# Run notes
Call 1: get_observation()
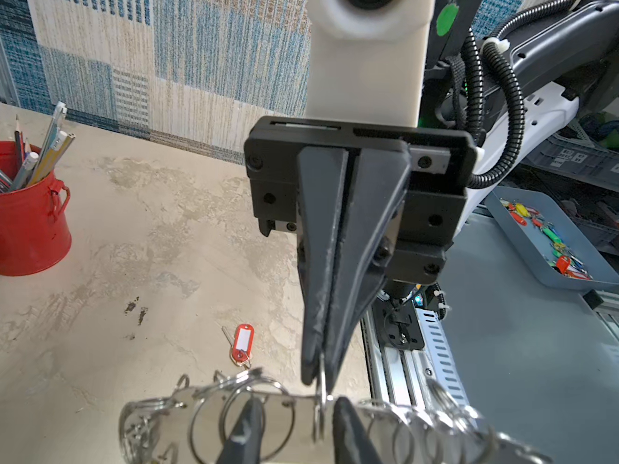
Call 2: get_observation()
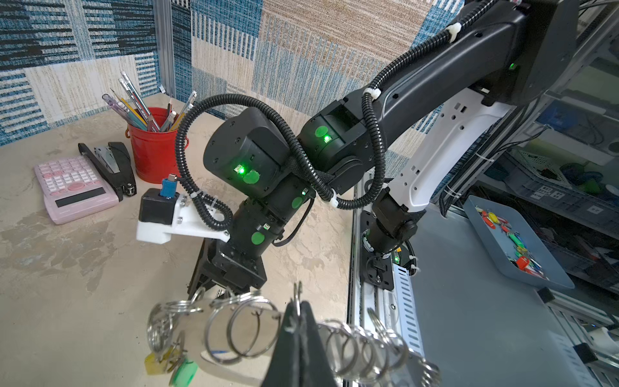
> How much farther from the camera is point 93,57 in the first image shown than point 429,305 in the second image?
5.6 inches.
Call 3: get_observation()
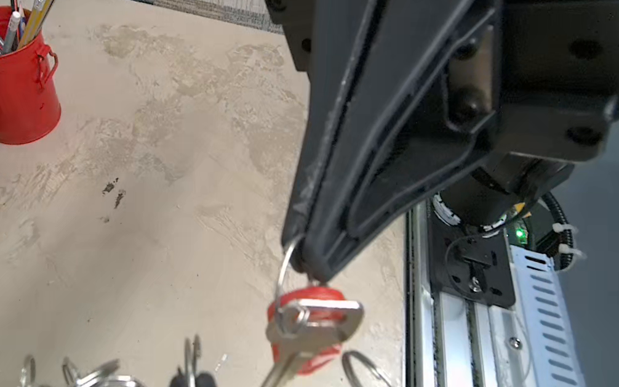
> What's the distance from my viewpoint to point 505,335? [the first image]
21.3 inches.
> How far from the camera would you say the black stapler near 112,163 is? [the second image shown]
16.8 inches.
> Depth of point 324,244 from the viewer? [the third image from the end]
4.2 inches.
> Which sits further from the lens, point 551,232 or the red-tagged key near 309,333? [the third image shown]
Point 551,232.
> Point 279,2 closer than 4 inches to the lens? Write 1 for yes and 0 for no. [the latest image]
0
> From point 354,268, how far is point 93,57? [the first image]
28.4 inches.
